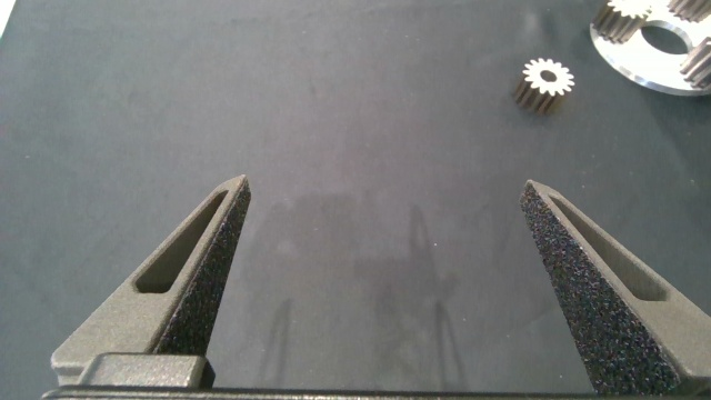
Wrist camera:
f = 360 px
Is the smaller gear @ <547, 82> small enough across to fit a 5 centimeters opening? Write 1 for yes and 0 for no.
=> 1
